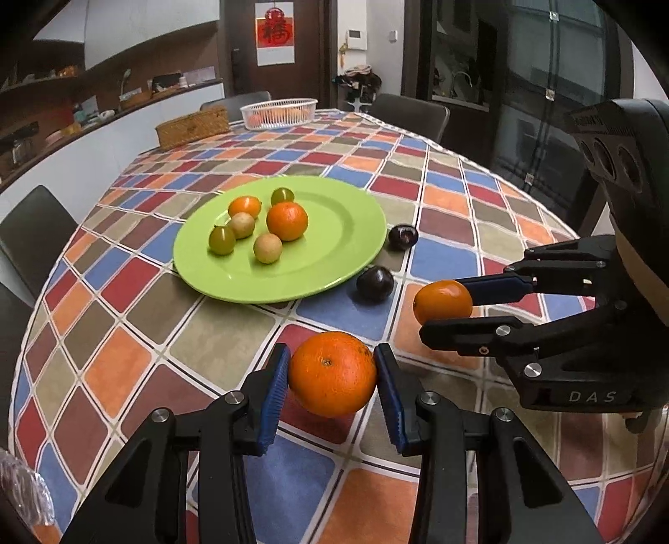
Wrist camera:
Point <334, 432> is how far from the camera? 13.0 cm, roughly.
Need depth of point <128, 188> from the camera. I'd say 42.4 cm.
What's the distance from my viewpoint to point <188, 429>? I'd estimate 6.5 cm.
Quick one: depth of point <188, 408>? Around 13.4 cm.
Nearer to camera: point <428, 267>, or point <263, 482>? Point <263, 482>, I think.
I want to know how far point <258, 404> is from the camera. It's 7.8 cm away.
